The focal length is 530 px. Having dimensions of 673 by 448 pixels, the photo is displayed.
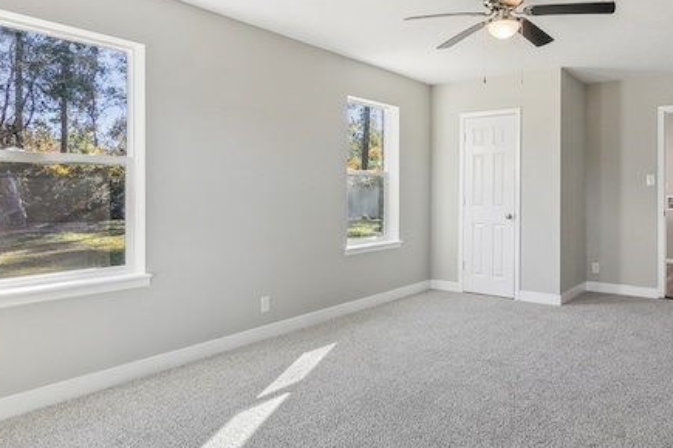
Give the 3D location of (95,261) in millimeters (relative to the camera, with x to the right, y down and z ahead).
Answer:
(-1488, 226, 3435)

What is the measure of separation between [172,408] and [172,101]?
1942 millimetres

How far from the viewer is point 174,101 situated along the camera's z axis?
3634 millimetres

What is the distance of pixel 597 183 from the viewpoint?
6.03 metres

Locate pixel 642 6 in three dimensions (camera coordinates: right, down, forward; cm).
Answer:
(212, -150, 341)

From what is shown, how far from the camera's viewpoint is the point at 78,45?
10.7 ft

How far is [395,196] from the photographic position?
5.83 m

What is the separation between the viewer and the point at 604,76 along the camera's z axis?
18.4 ft

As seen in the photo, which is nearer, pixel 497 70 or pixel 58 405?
pixel 58 405

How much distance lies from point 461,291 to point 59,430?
4.38 meters

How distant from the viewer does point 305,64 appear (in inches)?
181

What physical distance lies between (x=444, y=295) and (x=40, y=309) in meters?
4.08

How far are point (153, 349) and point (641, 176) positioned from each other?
528 cm

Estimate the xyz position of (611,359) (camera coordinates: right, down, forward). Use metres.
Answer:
(1.97, 0.96, 3.72)

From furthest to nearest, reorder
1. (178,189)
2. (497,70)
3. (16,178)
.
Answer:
(497,70)
(178,189)
(16,178)

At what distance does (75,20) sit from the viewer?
124 inches

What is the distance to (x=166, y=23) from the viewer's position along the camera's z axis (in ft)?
11.7

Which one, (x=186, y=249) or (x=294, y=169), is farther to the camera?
(x=294, y=169)

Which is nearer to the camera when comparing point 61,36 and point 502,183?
point 61,36

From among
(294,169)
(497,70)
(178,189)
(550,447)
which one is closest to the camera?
(550,447)

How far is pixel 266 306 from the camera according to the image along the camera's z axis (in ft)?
14.3

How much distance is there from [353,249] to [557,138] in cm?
244

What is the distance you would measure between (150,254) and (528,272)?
12.8 ft
